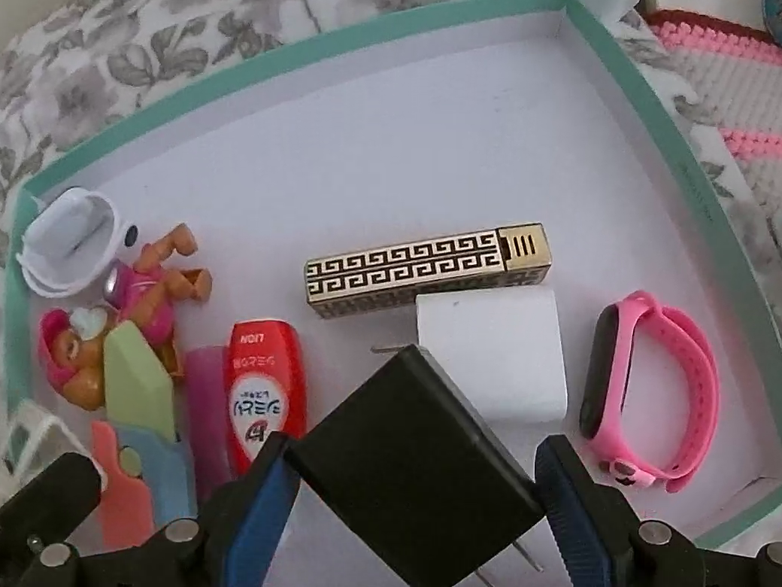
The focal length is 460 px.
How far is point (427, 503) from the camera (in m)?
0.096
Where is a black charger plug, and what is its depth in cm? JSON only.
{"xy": [420, 480], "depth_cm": 9.7}
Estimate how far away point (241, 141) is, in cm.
18.8
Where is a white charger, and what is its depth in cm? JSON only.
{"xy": [495, 360], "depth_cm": 12.9}
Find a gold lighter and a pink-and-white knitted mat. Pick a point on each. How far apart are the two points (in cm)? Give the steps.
Gold lighter: pixel (428, 269), depth ≈ 14.4 cm
Pink-and-white knitted mat: pixel (759, 89), depth ≈ 19.9 cm
Difference across the image ≈ 24.3 cm
Depth difference = 19.9 − 14.4 = 5.5 cm
Distance = √(difference across the image² + depth difference²) = √(24.3² + 5.5²) = 24.9 cm
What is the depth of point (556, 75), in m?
0.186
